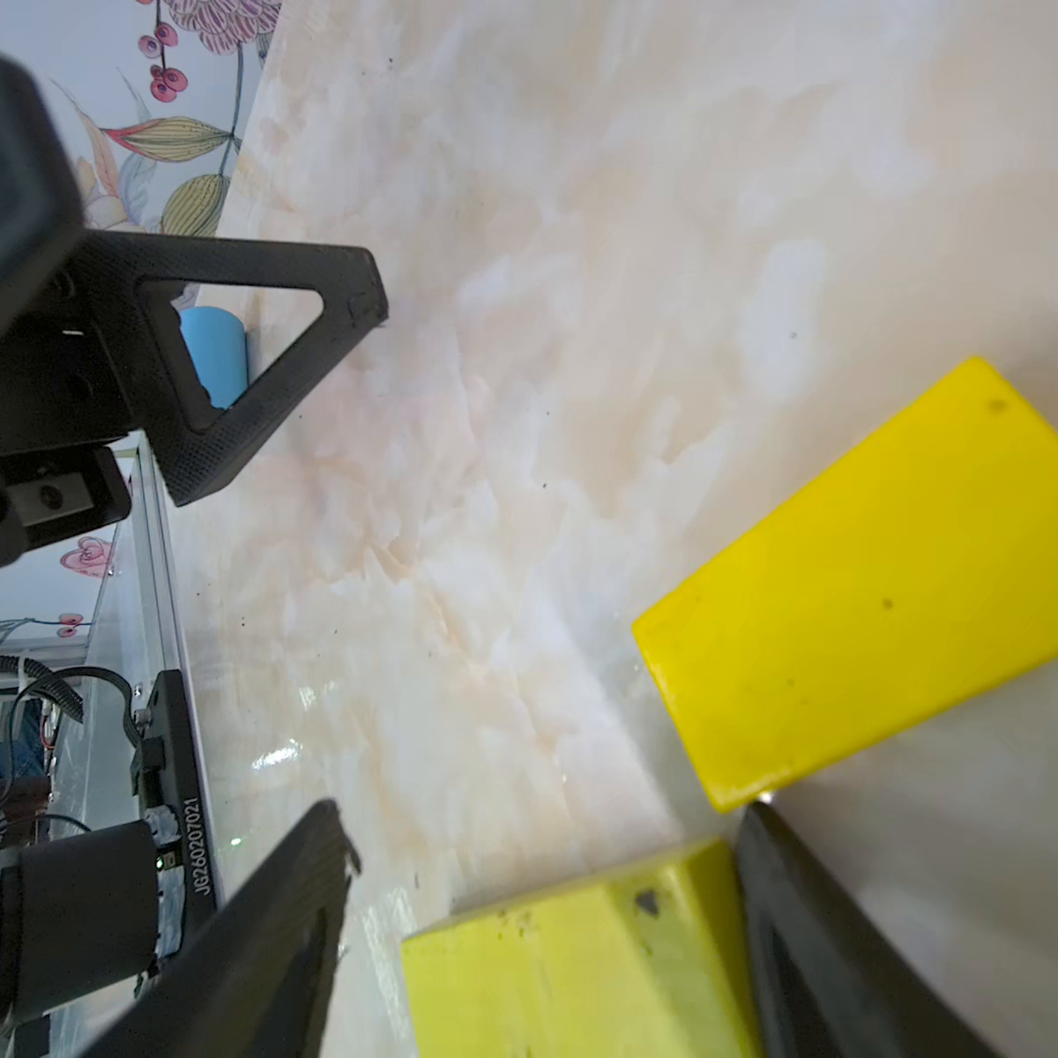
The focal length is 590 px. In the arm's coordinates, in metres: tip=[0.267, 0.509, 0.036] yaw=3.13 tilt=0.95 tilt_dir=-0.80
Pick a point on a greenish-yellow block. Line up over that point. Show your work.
Greenish-yellow block: pixel (576, 951)
Going straight down, the gripper lands at: (640, 817)
Offset right in the image ~ -0.004 m
Offset up in the image ~ -0.019 m
Image right, in the arm's axes = (cos(yaw), sin(yaw)) = (cos(3.13), sin(3.13)) = (-1.000, 0.012)
Image up, in the arm's axes = (-sin(yaw), cos(yaw)) = (-0.012, -1.000)
Move = offset right * image right + offset up * image up = -0.004 * (-1.000, 0.012) + (-0.019) * (-0.012, -1.000) = (0.004, 0.019) m
Goal = tip + move = (0.267, 0.509) + (0.004, 0.019) = (0.271, 0.528) m
Length of the move = sqrt(0.004**2 + 0.019**2) = 0.019 m
Lined up to begin with (within 0.02 m)? 0.019 < 0.02, so yes
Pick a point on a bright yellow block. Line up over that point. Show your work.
Bright yellow block: pixel (904, 584)
Going straight down, the gripper lands at: (640, 817)
Offset right in the image ~ 0.051 m
Offset up in the image ~ 0.039 m
Image right, in the arm's axes = (cos(yaw), sin(yaw)) = (cos(3.13), sin(3.13)) = (-1.000, 0.012)
Image up, in the arm's axes = (-sin(yaw), cos(yaw)) = (-0.012, -1.000)
Move = offset right * image right + offset up * image up = 0.051 * (-1.000, 0.012) + 0.039 * (-0.012, -1.000) = (-0.051, -0.038) m
Goal = tip + move = (0.267, 0.509) + (-0.051, -0.038) = (0.216, 0.471) m
Length of the move = sqrt((-0.051)**2 + (-0.038)**2) = 0.064 m
Lined up to begin with (within 0.02 m)? 0.064 >= 0.02, so no
